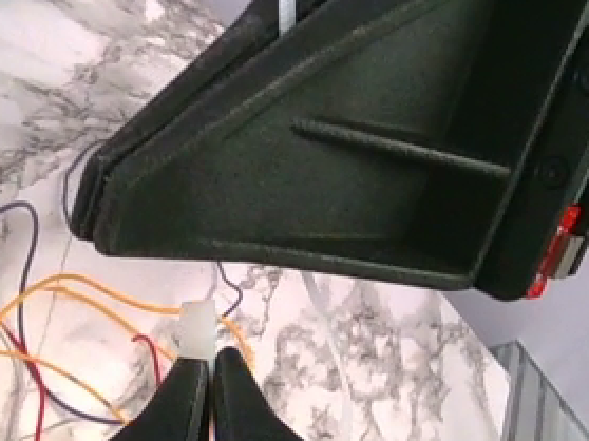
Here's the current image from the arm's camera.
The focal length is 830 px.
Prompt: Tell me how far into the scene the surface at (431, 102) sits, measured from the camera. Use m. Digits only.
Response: 0.159

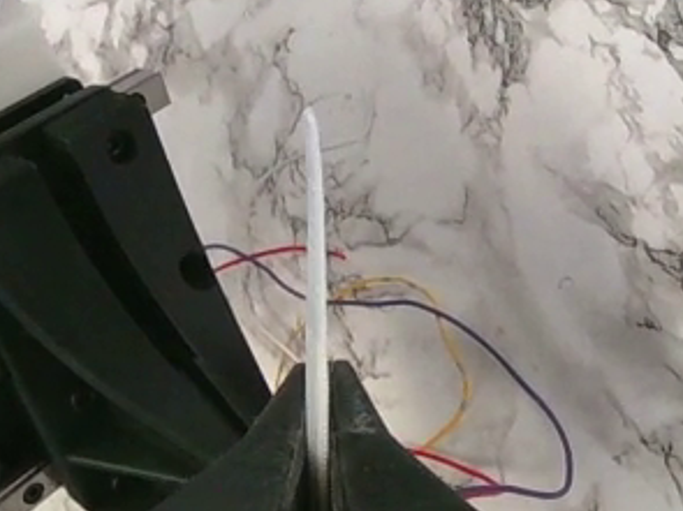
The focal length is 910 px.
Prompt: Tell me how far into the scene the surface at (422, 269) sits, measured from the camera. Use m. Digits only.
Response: 0.341

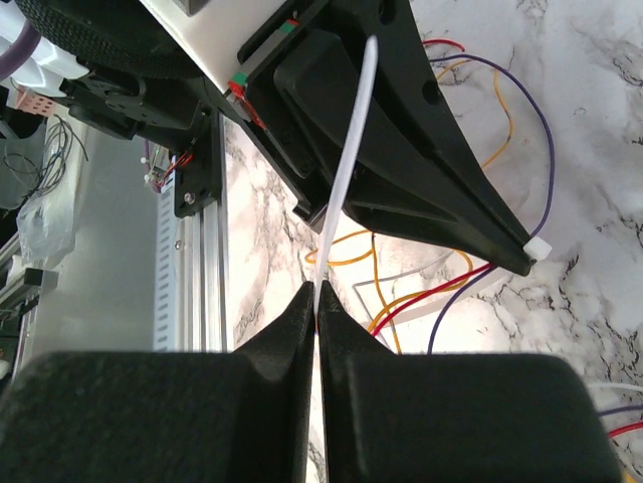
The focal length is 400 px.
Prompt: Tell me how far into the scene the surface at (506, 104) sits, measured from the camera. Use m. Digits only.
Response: 0.224

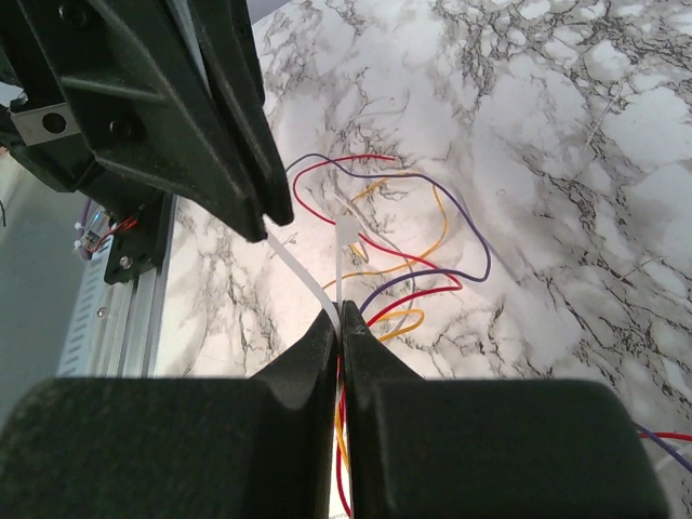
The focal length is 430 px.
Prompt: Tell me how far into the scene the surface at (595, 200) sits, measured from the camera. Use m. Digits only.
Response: 0.228

